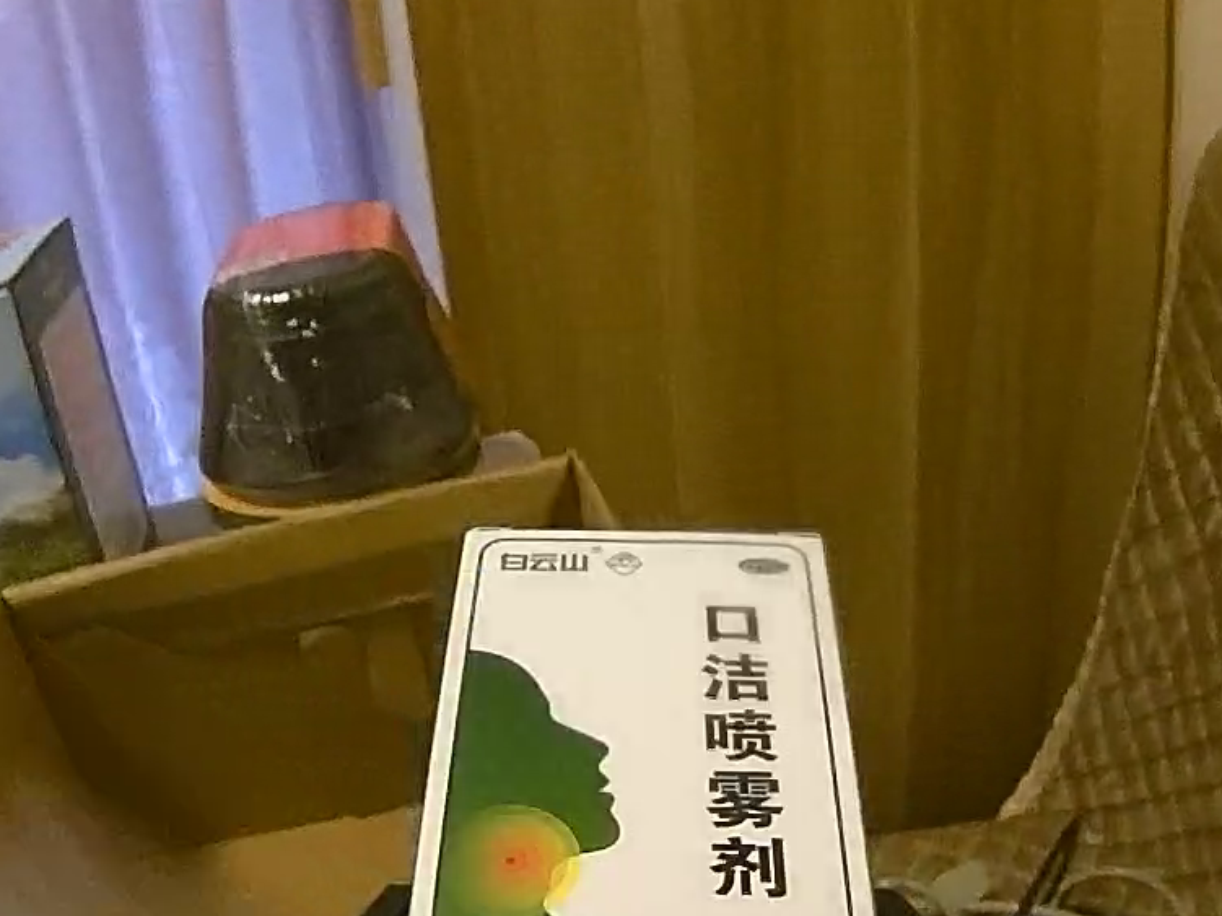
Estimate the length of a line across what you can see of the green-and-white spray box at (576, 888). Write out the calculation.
Real size ≈ 4.9 cm
Endpoints: (415, 878), (872, 909)
Size in the image = √((872 - 415)² + (909 - 878)²) = 458 px
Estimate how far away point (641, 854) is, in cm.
13.0
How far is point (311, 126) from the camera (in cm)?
132.0
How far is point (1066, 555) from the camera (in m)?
0.917
